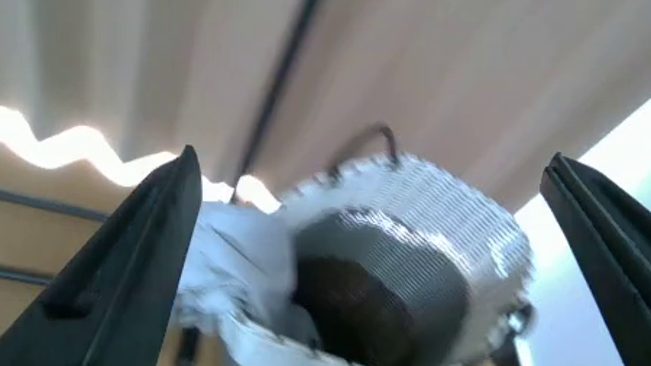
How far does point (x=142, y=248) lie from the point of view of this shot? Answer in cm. Roughly 13.8 centimeters.
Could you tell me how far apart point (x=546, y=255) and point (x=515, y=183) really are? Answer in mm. About 189 millimeters.
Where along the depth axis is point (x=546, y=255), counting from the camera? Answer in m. 1.120 meters from the camera.
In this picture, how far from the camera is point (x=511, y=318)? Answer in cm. Somewhere near 59.1 centimeters.
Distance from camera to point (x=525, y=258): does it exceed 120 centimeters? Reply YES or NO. NO
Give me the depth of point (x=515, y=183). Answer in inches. 45.7 inches or so.
